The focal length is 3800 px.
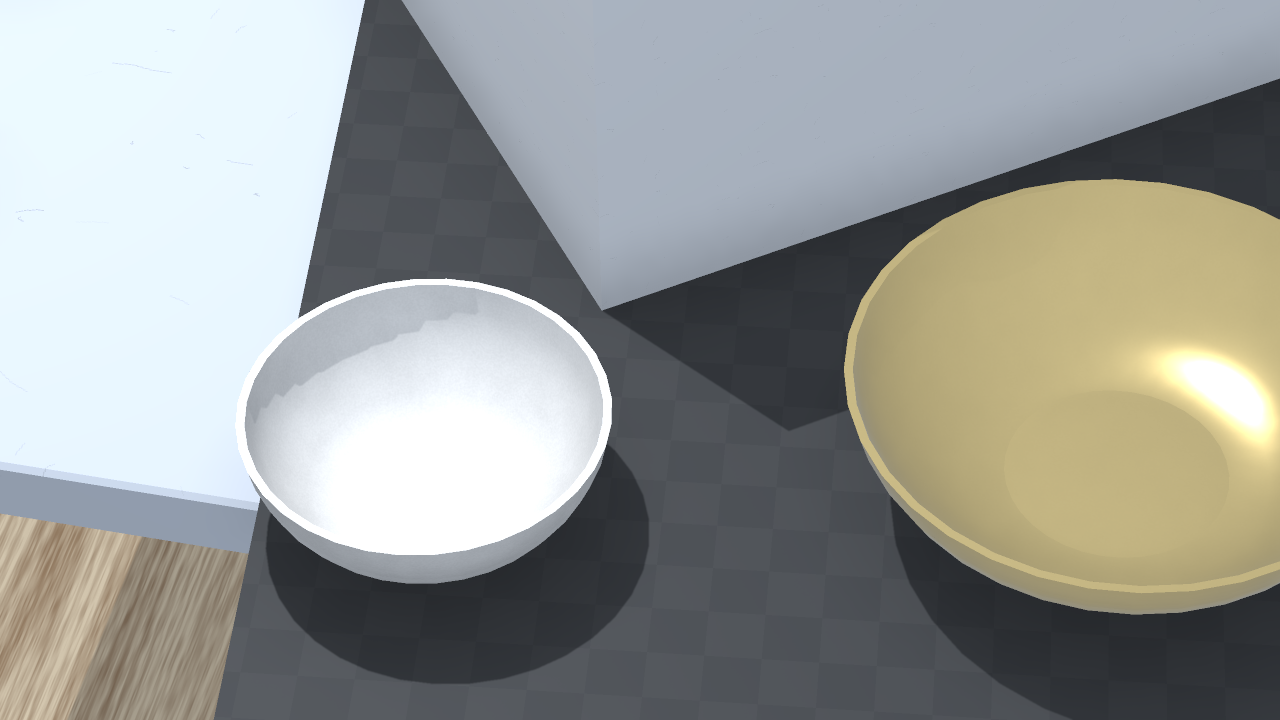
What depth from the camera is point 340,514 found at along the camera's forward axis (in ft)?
4.26

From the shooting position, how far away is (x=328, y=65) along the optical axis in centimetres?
146.6

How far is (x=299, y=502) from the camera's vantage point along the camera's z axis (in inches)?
50.75

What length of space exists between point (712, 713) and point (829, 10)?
251mm

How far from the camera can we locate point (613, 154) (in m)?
1.32

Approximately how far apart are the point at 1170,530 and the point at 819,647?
12.9cm

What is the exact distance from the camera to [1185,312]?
4.400 feet

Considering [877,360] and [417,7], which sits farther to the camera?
[417,7]

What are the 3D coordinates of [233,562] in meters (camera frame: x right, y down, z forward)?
(-0.238, 0.118, 2.223)

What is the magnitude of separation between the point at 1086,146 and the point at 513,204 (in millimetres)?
216

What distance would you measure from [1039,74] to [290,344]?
29.6 centimetres

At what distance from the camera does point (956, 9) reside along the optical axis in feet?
4.41

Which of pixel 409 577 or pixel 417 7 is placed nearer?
pixel 409 577

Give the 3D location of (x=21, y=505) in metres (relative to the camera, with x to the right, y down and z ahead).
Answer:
(-0.218, 0.051, 1.338)

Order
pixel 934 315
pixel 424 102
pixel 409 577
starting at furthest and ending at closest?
1. pixel 424 102
2. pixel 934 315
3. pixel 409 577

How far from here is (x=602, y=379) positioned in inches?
50.52

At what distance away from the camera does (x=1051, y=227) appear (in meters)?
1.34

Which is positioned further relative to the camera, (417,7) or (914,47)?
(417,7)

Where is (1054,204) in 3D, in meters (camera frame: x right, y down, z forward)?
(0.146, -0.055, 1.337)

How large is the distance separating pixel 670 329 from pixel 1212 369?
0.19 m

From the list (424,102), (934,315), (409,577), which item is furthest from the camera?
(424,102)

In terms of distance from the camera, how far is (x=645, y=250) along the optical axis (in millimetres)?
1358

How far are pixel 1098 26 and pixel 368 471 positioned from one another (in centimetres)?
31.4
